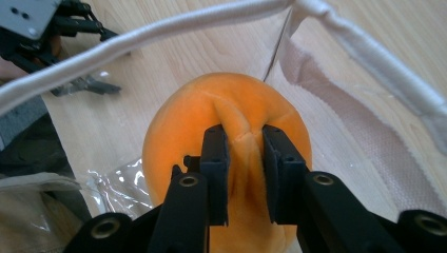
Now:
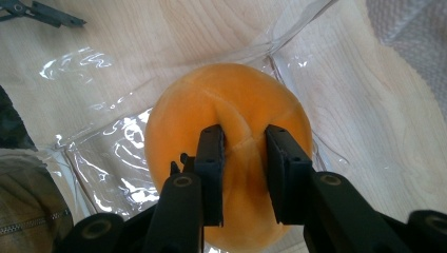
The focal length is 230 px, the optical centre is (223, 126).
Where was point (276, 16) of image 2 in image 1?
[256, 72]
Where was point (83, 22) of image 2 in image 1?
[119, 89]
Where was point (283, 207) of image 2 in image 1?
on the gripper
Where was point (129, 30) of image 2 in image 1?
[150, 91]
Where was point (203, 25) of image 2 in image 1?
hidden
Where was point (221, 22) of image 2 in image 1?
hidden
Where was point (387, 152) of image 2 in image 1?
[363, 169]
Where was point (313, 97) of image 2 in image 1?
hidden
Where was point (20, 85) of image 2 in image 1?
[71, 136]
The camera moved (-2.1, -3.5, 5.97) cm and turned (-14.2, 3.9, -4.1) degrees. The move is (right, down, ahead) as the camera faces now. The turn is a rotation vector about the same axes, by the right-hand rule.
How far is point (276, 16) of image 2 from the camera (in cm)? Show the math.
Same point in image 1: (256, 72)
Lens distortion: small
Without the rotation = (256, 72) rotated by (14.2, -3.9, 4.1) degrees = (249, 10)
Shift in x = 249 - 276 = -27 px
Pixels from centre = 249 - 223 = 26 px
Depth = (focal length * move right - pixels from centre * move ahead) / shift = (230 * (-2.1) - 26 * 5.97) / (-27) = (-483 - 155.22) / (-27) = -638.22 / (-27) = 23.6 cm
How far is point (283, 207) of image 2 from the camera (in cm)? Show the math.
Same point in image 1: it moves with the camera, so can't triangulate
Depth by eye ~ 7.8 cm
